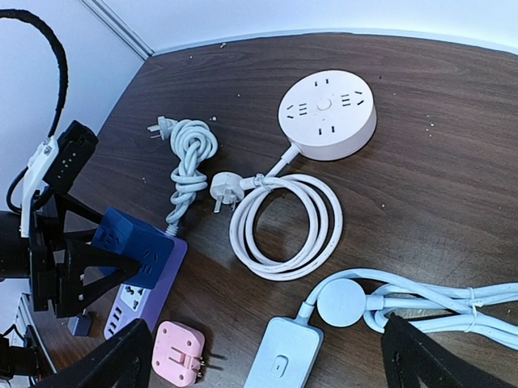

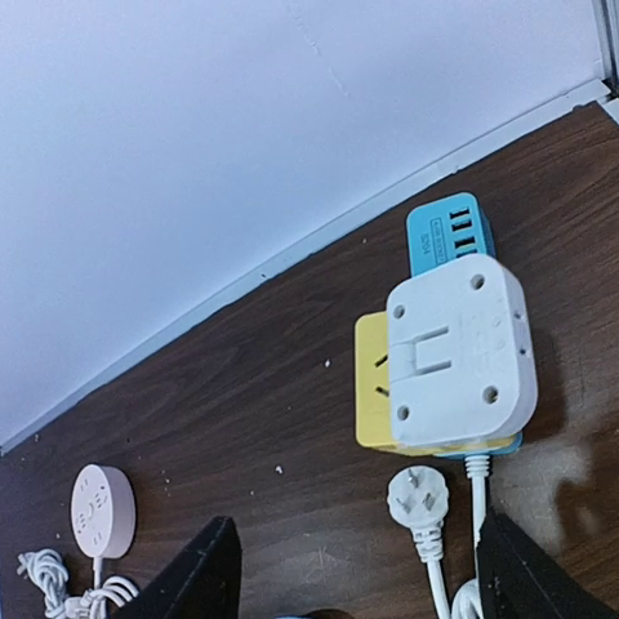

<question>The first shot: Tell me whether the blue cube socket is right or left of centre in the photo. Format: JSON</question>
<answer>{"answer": "left"}</answer>
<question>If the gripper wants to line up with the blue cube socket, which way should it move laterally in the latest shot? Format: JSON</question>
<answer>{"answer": "right"}</answer>
